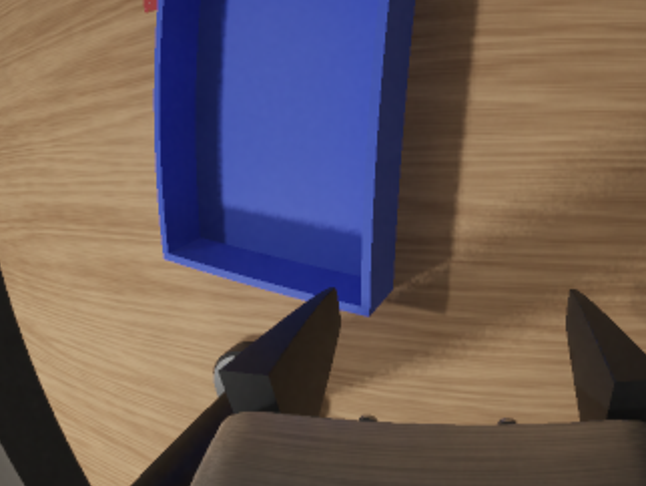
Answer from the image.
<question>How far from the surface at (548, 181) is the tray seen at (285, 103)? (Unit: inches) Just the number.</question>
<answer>6.6</answer>
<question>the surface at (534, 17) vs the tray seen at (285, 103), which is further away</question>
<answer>tray seen at (285, 103)</answer>
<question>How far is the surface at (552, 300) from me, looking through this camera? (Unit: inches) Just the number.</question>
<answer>10.7</answer>
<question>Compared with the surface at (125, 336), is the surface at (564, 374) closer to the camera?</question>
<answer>Yes</answer>
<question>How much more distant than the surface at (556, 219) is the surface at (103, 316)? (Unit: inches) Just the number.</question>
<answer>9.8</answer>
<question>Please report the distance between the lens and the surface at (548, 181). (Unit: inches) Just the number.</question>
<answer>9.9</answer>
